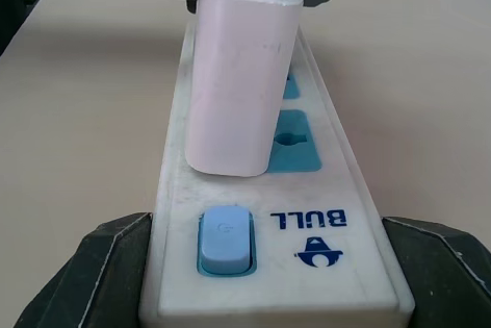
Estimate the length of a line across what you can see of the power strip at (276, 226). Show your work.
Physical size ≈ 5.4 cm
Endpoints: (156, 208), (389, 244)
Apparent size = √((389 - 156)² + (244 - 208)²) = 236 px
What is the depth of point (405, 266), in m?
0.09
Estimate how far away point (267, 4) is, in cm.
8.2
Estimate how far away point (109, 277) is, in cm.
7.0
